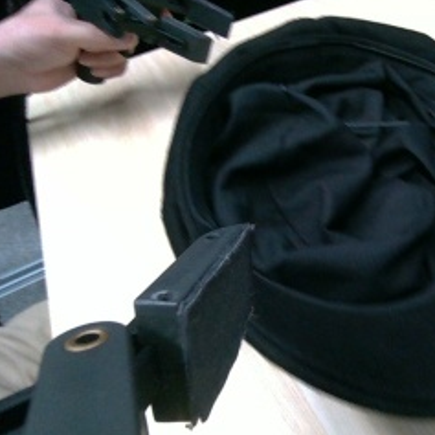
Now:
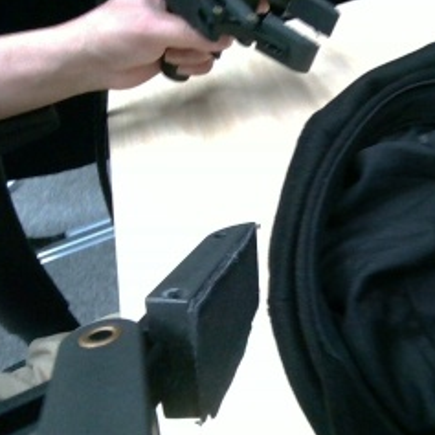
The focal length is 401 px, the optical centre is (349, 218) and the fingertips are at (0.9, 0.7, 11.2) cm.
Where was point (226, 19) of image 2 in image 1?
[129, 18]
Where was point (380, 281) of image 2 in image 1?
[243, 178]
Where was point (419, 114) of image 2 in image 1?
[282, 75]
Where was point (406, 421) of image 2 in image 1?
[261, 268]
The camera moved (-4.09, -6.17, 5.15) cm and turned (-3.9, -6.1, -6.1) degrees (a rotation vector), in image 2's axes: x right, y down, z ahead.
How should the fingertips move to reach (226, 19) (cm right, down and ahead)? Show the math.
Match in image 1: (129, 18)
Lens distortion: small
Corrected for the turn = (129, 18) rotated by (3.9, 6.1, 6.1) degrees = (198, -27)
Shift in y = -27 - 19 = -46 px
Pixels from centre = -27 - 218 = -245 px
Depth = (focal length × move down - pixels from centre × move ahead) / shift = (401 × (-6.17) - (-245) × 5.15) / (-46) = (-2474.17 - (-1261.75)) / (-46) = -1212.42 / (-46) = 26.4 cm
Right of the camera ≈ -8.2 cm
Down from the camera ≈ -13.3 cm
Offset = (right, down, depth) - fingertips = (-8.2, -13.3, 26.4) - (0.9, 0.7, 11.2) = (-9.1, -14.0, 15.2) cm
Between the fingers? no
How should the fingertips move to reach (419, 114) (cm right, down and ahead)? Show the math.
Match in image 1: (282, 75)
Lens distortion: small
Corrected for the turn = (282, 75) rotated by (3.9, 6.1, 6.1) degrees = (341, 41)
Shift in x = 341 - 419 = -78 px
Pixels from centre = 341 - 349 = -8 px
Depth = (focal length × move right - pixels from centre × move ahead) / shift = (401 × (-4.09) - (-8) × 5.15) / (-78) = (-1640.09 - (-41.2)) / (-78) = -1598.89 / (-78) = 20.5 cm
Right of the camera = (x - centre x) × depth / focal length = (419 - 349) × 20.5 / 401 = 3.6 cm
Down from the camera = (y - centre y) × depth / focal length = (114 - 218) × 20.5 / 401 = -5.3 cm
Offset = (right, down, depth) - fingertips = (3.6, -5.3, 20.5) - (0.9, 0.7, 11.2) = (2.7, -6.0, 9.3) cm
Between the fingers? no
